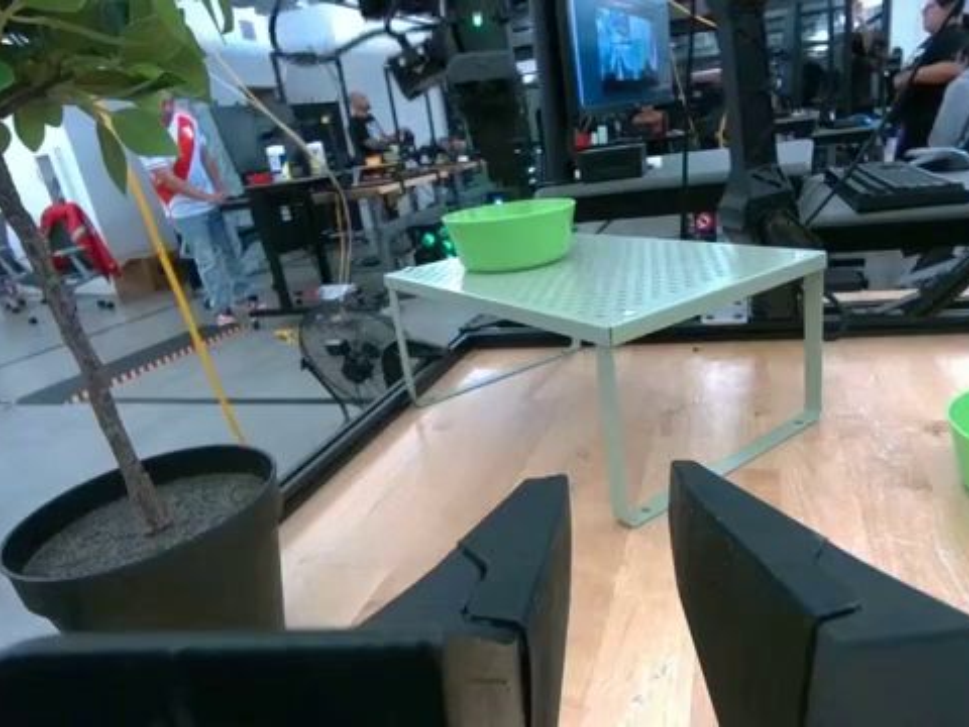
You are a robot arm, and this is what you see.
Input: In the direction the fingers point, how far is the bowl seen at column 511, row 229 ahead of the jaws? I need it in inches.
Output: That'd be 17.5 inches.
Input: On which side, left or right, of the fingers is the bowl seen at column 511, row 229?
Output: Left for the bowl seen at column 511, row 229.
